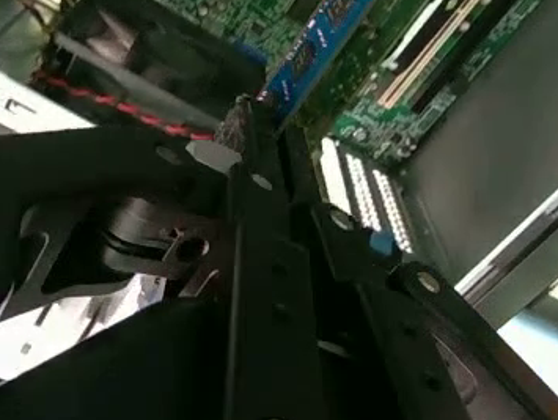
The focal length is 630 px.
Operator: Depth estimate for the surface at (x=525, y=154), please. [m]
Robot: 0.316 metres.
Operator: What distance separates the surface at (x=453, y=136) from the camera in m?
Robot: 0.384 metres.
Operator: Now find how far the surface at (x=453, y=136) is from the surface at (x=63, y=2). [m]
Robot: 0.235 metres.
